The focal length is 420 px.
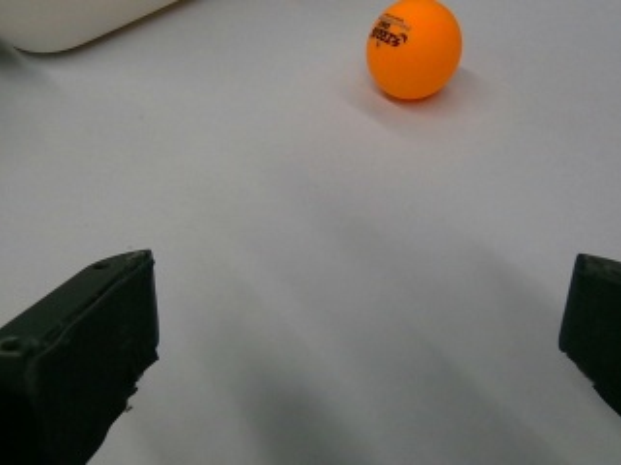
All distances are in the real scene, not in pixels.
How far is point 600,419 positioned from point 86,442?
12.3 cm

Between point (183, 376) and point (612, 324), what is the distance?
4.35 inches

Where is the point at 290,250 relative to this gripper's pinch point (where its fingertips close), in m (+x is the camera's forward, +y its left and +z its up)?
(0.038, 0.017, 0.000)

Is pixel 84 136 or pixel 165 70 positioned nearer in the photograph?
pixel 84 136

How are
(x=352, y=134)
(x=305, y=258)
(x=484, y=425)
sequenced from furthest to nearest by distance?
(x=352, y=134)
(x=305, y=258)
(x=484, y=425)

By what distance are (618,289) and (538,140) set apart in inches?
4.35

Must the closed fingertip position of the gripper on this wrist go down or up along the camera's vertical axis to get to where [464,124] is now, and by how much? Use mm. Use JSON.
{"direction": "up", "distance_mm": 52}

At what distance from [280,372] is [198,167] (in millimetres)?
94

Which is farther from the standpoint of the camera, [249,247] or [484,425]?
[249,247]

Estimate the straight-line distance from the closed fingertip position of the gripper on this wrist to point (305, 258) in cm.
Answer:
3.8

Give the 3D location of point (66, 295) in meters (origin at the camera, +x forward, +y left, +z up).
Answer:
(0.061, 0.035, -0.009)

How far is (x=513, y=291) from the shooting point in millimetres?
134

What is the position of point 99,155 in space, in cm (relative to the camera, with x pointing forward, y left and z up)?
(18.5, 9.2, 3.4)

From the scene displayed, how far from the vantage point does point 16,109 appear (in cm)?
20.8

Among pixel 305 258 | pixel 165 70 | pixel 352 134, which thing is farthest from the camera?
pixel 165 70

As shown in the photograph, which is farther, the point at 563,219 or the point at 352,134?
the point at 352,134

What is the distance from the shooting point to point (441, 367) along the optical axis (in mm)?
123

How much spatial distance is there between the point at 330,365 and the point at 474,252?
62mm

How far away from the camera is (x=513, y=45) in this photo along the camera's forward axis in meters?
0.21

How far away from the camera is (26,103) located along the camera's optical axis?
0.21m

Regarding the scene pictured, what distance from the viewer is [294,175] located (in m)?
0.17

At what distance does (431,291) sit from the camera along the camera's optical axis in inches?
5.38

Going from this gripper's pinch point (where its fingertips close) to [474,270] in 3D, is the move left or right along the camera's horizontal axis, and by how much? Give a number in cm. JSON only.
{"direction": "right", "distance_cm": 4.5}

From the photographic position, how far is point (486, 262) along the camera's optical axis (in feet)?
0.46

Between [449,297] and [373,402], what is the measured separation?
41 mm

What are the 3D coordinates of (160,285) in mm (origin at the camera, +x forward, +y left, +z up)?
(146, 52, -18)

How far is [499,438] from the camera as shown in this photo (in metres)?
0.11
